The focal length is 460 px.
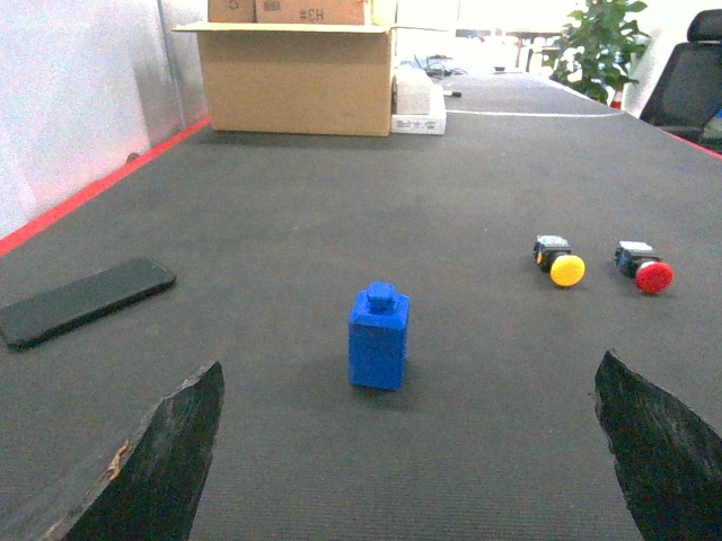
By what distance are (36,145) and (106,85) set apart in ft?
0.793

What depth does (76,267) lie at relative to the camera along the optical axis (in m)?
0.583

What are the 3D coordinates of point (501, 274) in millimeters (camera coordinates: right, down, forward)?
(162, -7, 577)

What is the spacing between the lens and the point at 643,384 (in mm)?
87

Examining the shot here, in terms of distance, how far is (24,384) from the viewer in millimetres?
404

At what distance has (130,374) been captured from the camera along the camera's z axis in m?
0.417

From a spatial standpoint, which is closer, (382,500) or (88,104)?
(382,500)

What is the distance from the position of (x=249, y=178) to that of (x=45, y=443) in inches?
24.58

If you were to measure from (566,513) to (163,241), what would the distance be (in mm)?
590

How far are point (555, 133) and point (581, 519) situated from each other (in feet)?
3.728

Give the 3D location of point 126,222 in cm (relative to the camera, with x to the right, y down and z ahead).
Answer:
(-38.3, -8.9, 70.5)

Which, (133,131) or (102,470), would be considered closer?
(102,470)

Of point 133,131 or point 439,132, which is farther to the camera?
point 439,132

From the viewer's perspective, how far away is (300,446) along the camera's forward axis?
354mm

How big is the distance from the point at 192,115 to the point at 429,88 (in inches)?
26.33

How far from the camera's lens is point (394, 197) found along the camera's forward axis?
807 mm

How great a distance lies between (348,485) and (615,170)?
0.916 m

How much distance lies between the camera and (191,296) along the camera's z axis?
0.527m

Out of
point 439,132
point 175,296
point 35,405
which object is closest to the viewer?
point 35,405

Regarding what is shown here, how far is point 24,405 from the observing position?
1.263 ft

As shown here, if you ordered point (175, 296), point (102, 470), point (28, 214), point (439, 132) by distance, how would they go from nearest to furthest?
point (102, 470)
point (175, 296)
point (28, 214)
point (439, 132)

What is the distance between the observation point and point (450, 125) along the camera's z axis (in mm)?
1286

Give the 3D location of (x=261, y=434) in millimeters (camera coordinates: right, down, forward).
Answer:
(-89, 124, 363)
